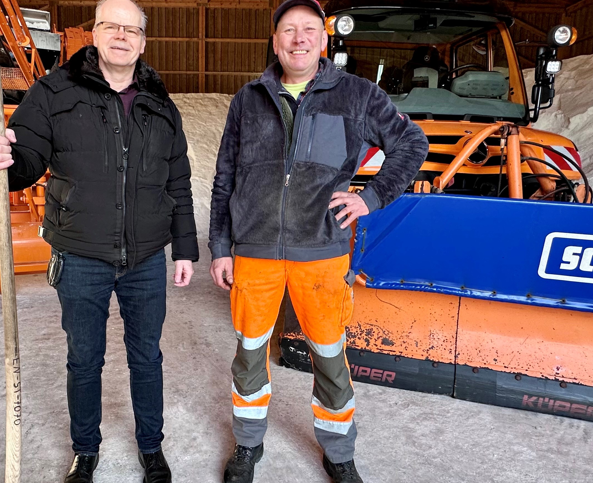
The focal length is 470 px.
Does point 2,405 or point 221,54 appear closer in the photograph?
point 2,405

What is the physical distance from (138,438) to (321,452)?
2.84 ft

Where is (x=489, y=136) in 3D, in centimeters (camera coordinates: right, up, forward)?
(135, 75, 354)

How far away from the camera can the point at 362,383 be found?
294 cm

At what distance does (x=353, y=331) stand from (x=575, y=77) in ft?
33.6

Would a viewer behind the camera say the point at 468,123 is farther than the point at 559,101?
No

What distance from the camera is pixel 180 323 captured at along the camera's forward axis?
376 centimetres

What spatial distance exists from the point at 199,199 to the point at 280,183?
22.9 feet

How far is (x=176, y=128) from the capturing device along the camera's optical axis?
6.46ft

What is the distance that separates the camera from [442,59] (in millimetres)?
4564

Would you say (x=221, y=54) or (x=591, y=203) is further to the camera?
(x=221, y=54)

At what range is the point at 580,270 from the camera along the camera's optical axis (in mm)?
2422

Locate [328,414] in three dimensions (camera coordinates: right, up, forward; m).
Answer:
(0.12, -0.73, 2.03)

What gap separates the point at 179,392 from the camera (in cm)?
274

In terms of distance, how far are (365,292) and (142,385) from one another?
1386mm

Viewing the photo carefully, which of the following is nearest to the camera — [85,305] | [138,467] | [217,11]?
[85,305]

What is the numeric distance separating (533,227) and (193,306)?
2.80 metres

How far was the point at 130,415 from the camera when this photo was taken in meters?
2.46

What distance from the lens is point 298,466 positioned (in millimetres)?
2165

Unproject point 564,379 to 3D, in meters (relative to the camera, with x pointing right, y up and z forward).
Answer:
(1.36, -0.71, 2.61)

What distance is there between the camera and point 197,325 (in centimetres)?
376

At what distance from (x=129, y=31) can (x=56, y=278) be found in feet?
3.16

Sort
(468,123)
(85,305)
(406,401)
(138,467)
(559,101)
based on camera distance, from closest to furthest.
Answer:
1. (85,305)
2. (138,467)
3. (406,401)
4. (468,123)
5. (559,101)
